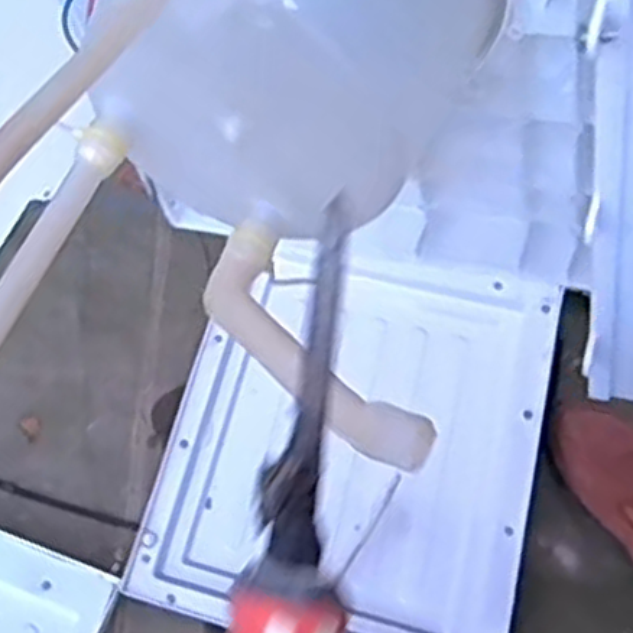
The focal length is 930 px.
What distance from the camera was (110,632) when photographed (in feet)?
2.458

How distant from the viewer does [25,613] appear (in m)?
0.742

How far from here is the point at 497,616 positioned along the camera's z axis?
2.477 feet

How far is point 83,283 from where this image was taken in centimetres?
89.7

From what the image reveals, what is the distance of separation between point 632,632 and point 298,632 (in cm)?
65.8

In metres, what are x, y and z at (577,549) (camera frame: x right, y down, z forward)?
(0.211, 0.190, 0.796)

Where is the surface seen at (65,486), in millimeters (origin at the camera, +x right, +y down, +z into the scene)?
(-221, 149, 808)

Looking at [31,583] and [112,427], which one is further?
[112,427]

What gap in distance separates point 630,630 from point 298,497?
2.159 ft

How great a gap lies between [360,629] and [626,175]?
546 mm

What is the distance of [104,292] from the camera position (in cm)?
90.4

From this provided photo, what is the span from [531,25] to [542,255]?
4.70 inches

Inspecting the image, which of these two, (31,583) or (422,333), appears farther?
(422,333)

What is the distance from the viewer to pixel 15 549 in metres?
0.755

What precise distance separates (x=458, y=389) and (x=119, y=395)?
305 mm

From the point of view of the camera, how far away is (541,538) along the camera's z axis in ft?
2.642

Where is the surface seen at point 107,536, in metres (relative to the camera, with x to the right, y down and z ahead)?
(-0.179, 0.188, 0.792)

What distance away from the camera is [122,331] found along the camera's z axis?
0.895 meters

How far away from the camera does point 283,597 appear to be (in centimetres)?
18.8

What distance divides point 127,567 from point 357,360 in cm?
26.5
